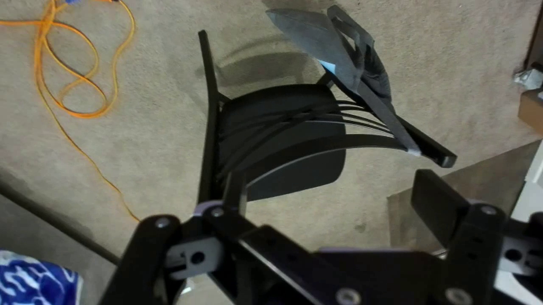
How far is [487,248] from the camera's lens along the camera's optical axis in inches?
3.51

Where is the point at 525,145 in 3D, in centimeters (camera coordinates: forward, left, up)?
(236.6, -191.1, 5.8)

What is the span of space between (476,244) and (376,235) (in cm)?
280.4

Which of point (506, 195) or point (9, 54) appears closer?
point (9, 54)

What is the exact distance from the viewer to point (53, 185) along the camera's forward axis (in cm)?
146.1

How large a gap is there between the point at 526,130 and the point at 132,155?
2.566m

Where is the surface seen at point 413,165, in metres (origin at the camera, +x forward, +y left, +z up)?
(2.134, -0.958, -0.088)

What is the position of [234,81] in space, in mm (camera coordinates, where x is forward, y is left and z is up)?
(1362, 169, 314)

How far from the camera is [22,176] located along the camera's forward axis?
54.80 inches

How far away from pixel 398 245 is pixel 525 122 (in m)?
1.460

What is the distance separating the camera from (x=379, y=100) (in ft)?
2.135

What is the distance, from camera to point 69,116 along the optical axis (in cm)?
127.0

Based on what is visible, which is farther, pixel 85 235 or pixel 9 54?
pixel 85 235

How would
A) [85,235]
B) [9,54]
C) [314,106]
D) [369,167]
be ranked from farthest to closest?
[369,167], [85,235], [9,54], [314,106]

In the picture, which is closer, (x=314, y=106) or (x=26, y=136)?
(x=314, y=106)

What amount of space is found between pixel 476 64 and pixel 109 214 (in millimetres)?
2114

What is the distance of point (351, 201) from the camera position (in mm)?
2240

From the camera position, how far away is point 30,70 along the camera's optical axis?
1126 millimetres

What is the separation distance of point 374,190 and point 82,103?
183.2cm

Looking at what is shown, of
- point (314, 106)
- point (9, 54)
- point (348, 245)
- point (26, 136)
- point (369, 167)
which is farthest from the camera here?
point (348, 245)

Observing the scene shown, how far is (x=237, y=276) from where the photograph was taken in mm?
99

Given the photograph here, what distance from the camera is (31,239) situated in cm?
132.4

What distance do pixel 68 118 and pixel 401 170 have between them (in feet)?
6.329
